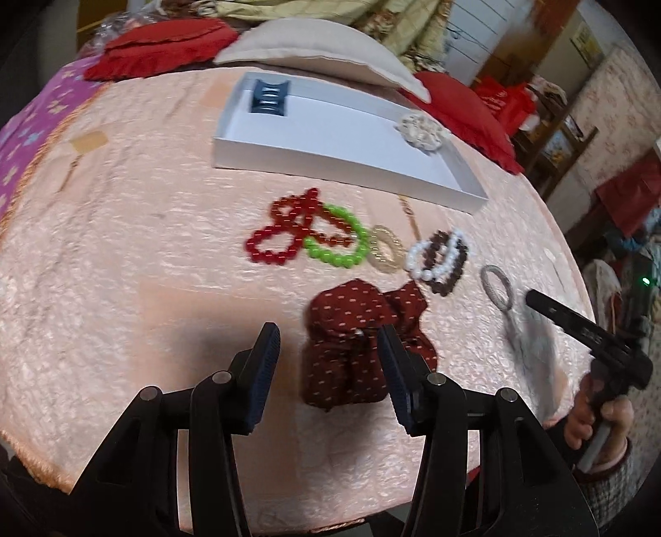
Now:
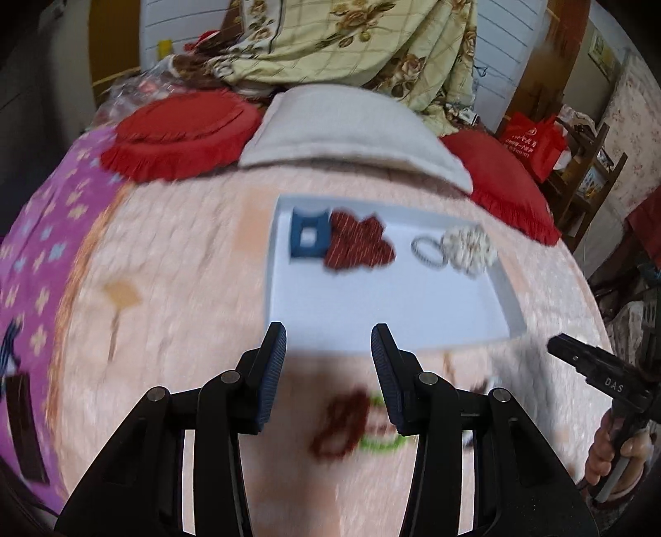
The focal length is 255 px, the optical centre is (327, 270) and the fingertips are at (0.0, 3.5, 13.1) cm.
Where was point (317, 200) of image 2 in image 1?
[280, 76]
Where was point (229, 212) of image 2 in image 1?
[200, 86]
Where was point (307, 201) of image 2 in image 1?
[271, 76]
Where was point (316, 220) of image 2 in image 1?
[278, 86]
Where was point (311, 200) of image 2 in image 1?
[275, 76]
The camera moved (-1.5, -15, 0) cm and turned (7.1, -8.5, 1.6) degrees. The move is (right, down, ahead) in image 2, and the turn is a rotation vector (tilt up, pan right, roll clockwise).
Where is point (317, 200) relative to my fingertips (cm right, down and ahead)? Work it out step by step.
In image 1: (280, 76)
Lens distortion: too large to triangulate
Depth by eye ≈ 33.2 cm
Right of the camera ≈ -1.3 cm
Down from the camera ≈ -9.4 cm
Offset = (right, down, depth) − fingertips = (-1.3, -9.4, 33.2) − (0.0, 3.5, 13.1) = (-1.3, -12.9, 20.1) cm
Between the fingers? no
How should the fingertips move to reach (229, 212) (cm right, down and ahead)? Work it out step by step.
In image 1: (200, 86)
Lens distortion: too large to triangulate
Depth by eye ≈ 32.6 cm
Right of the camera ≈ -13.4 cm
Down from the camera ≈ -7.9 cm
Offset = (right, down, depth) − fingertips = (-13.4, -7.9, 32.6) − (0.0, 3.5, 13.1) = (-13.4, -11.4, 19.5) cm
Between the fingers? no
